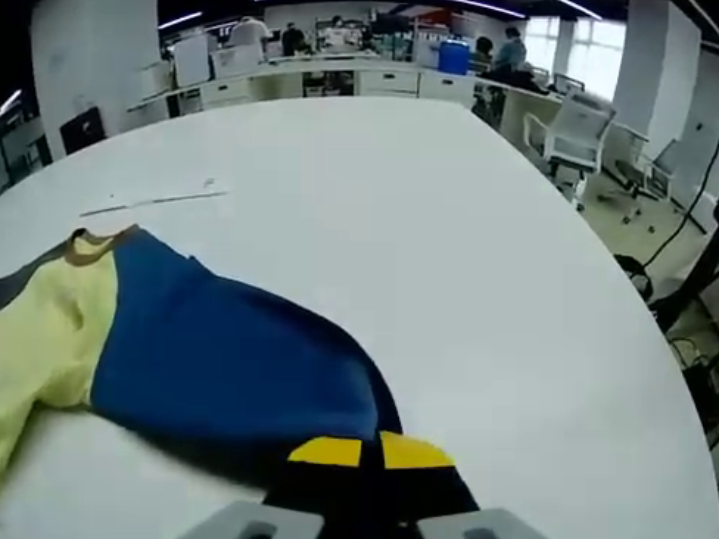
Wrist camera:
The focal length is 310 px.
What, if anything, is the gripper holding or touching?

The gripper is touching the edge of the blue part of a garment.

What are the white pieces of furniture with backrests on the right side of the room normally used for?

Sitting at a desk

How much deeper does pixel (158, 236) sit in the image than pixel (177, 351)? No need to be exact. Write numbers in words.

Four inches.

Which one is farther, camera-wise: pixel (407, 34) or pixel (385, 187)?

Pixel (407, 34).

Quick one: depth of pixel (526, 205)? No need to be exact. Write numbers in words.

Thirteen inches.

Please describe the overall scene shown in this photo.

A blue and yellow garment lies on a large white table, with the yellow-tipped jaws of a gripper at its edge. Beyond the table is an office-like room with desks, cabinets and white chairs. Several people can be seen in the background near the desks and windows.

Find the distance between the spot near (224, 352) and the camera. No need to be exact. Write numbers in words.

Seven inches.

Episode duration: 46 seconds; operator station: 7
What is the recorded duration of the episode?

The recorded duration of the episode is 46 seconds.

